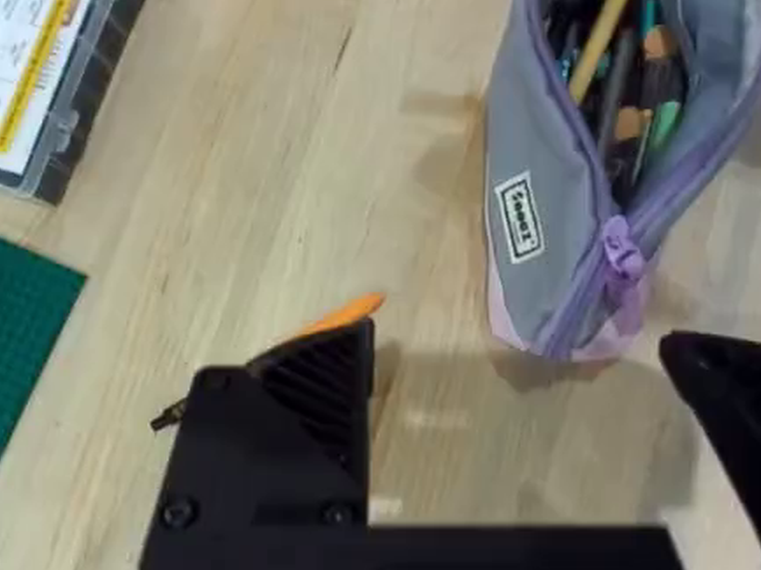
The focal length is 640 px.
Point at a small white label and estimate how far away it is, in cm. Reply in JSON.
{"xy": [514, 190], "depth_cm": 30.6}
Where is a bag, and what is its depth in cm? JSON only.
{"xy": [573, 245], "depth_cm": 27.1}
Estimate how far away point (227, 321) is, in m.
0.368
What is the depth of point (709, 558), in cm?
31.4
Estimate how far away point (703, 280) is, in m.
0.338
